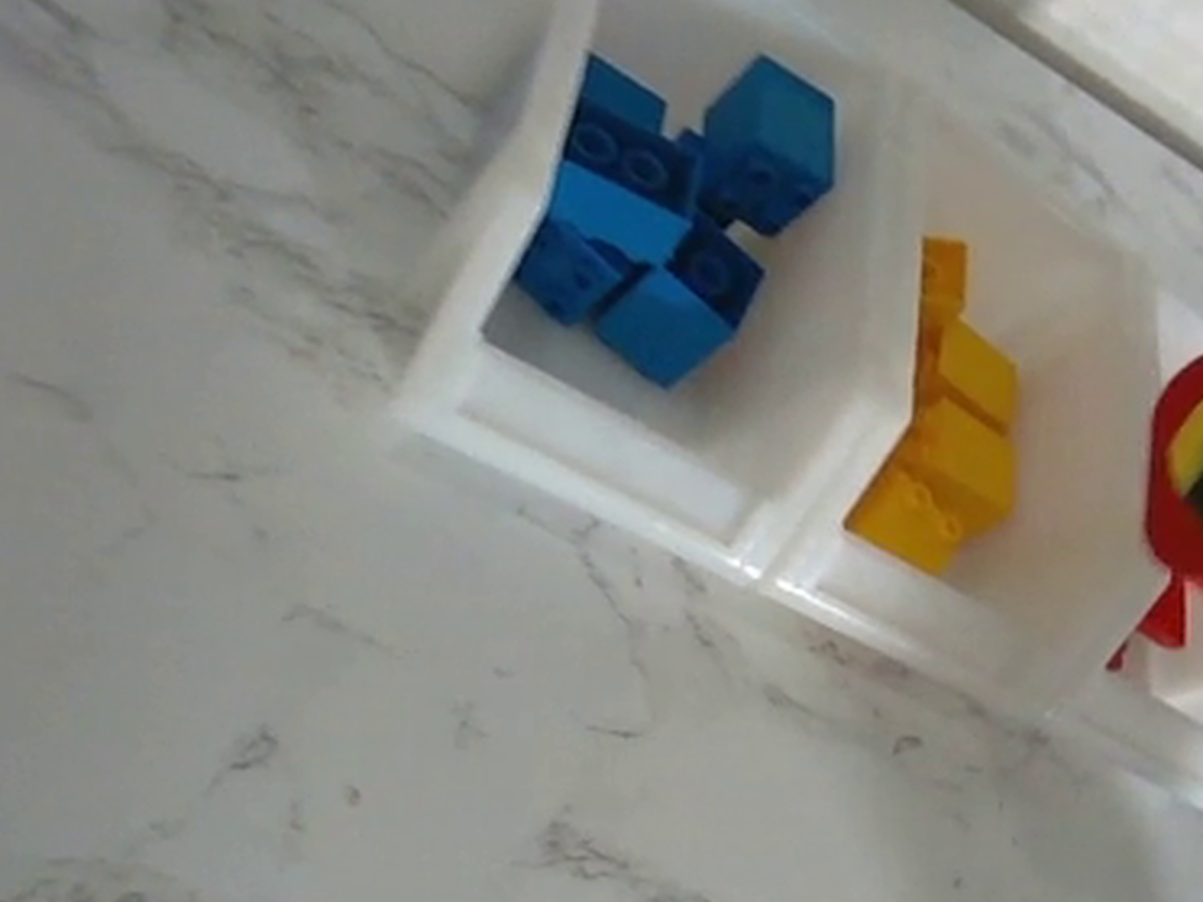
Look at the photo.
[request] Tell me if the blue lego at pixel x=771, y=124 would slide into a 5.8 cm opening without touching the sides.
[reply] Yes
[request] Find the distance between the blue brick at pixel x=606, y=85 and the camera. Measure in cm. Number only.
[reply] 39.7
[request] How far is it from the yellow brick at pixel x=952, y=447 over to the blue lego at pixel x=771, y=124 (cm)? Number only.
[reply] 12.7
